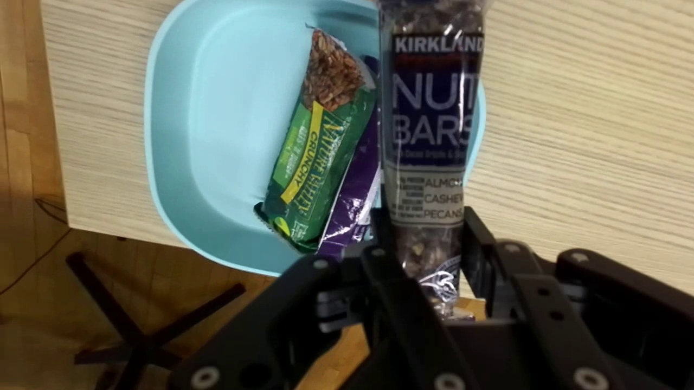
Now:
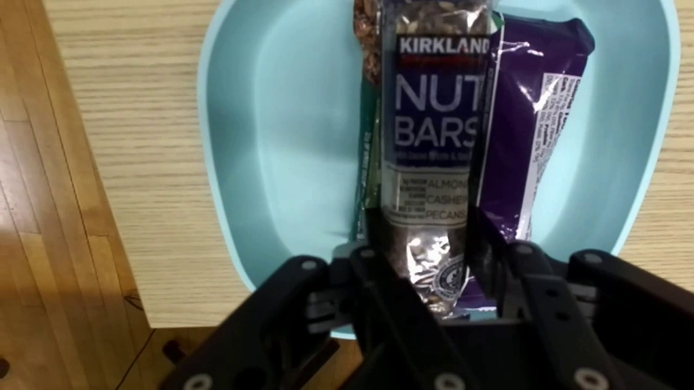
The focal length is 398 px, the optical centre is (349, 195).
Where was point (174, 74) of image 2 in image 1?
[133, 33]
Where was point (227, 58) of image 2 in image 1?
[177, 38]
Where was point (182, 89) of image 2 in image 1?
[137, 47]
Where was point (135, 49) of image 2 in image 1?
[105, 5]
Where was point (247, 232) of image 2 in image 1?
[167, 169]
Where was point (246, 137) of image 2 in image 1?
[182, 97]
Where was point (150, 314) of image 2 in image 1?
[71, 216]
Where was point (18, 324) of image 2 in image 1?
out of view
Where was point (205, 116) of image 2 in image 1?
[150, 76]
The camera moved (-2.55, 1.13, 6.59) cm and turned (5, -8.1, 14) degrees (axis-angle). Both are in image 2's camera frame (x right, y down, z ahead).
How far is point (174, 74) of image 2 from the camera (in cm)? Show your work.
Match in image 1: (133, 33)
Lens distortion: small
Corrected for the turn = (133, 33) rotated by (-5, 8.1, -14) degrees = (180, 126)
Shift in y = 126 − 74 = 52 px
Pixels from centre = 126 − 195 = -69 px
Depth = (focal length × move down − pixels from centre × move ahead) ÷ shift = (398 × 1.13 − (-69) × 6.59) ÷ 52 = (449.74 − (-454.71)) ÷ 52 = 904.45 ÷ 52 = 17.4 cm
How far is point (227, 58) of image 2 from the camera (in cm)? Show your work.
Match in image 1: (177, 38)
Lens distortion: small
Corrected for the turn = (177, 38) rotated by (-5, 8.1, -14) degrees = (217, 119)
Shift in y = 119 − 58 = 61 px
Pixels from centre = 119 − 195 = -76 px
Depth = (focal length × move down − pixels from centre × move ahead) ÷ shift = (398 × 1.13 − (-76) × 6.59) ÷ 61 = (449.74 − (-500.84)) ÷ 61 = 950.58 ÷ 61 = 15.6 cm
